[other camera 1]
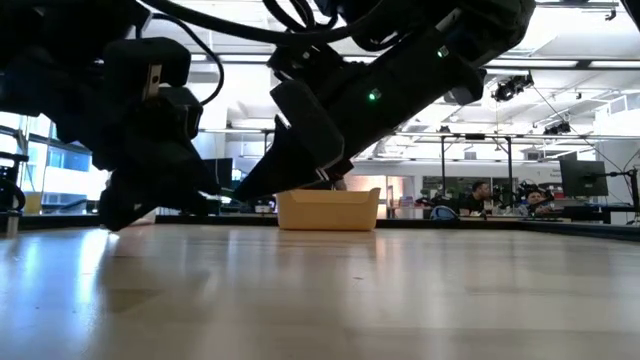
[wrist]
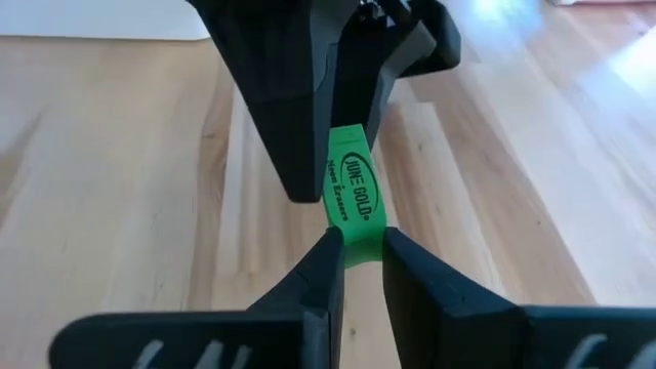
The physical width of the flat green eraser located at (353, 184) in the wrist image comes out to 0.02 meters.
